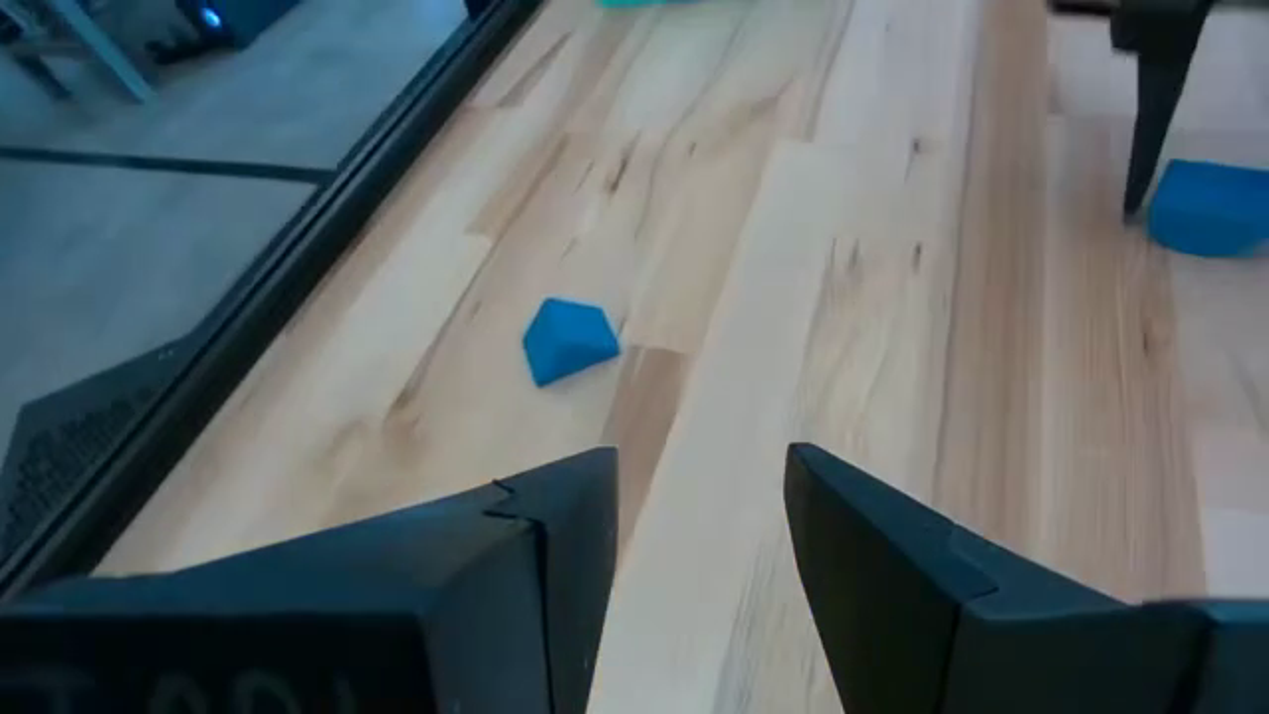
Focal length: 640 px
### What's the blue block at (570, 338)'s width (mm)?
39 mm

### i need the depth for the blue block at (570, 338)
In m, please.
0.283 m

